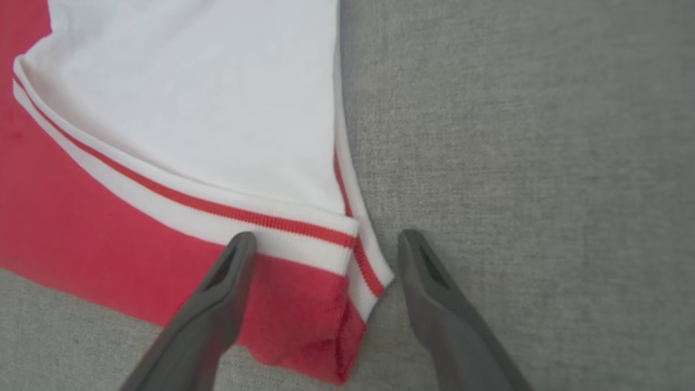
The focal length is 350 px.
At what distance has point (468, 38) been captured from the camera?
0.350 feet

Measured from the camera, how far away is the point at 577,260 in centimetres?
9.2

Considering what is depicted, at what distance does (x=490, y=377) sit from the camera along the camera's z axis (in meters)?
0.066

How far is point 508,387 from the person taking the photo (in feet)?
0.210

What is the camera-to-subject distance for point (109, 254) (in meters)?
0.132

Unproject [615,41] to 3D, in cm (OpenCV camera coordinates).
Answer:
(7.1, -4.1, 9.5)

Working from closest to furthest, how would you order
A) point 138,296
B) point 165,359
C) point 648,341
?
point 165,359 < point 648,341 < point 138,296

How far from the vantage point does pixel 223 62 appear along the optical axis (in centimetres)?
12.4

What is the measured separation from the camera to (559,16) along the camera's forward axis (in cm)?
10.0

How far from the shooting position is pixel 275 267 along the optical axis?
110mm

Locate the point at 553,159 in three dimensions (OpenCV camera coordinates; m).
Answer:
(0.054, -0.009, 0.096)

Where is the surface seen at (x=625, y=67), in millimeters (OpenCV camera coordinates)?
(72, -33, 94)

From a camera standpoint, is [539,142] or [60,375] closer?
[539,142]

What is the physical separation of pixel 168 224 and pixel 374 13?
10.1cm

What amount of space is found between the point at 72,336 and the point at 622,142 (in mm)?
206

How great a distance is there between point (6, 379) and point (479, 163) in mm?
232

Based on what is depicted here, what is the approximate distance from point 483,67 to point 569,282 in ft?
0.203

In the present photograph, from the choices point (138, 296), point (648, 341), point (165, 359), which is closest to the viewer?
point (165, 359)

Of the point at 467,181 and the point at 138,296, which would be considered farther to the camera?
the point at 138,296

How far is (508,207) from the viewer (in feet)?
0.321

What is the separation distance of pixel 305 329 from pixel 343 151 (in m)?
0.055

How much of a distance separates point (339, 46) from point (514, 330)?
9.9 centimetres
